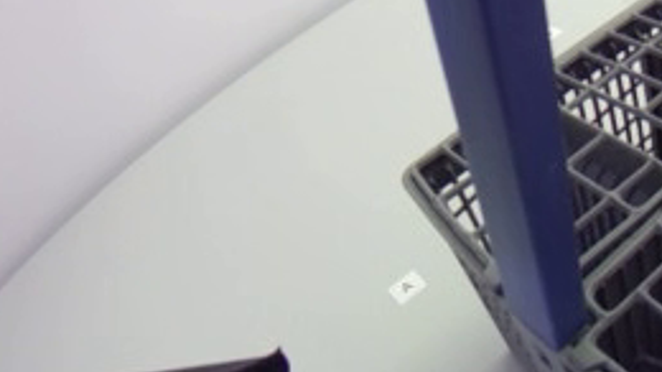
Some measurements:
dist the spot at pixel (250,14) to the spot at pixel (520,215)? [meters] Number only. 0.544
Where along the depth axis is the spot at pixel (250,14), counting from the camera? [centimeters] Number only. 59.2
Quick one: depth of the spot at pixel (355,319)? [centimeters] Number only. 30.9
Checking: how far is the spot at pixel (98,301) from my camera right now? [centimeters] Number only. 45.1
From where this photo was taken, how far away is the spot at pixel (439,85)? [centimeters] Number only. 42.3
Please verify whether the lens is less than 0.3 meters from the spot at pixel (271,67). No
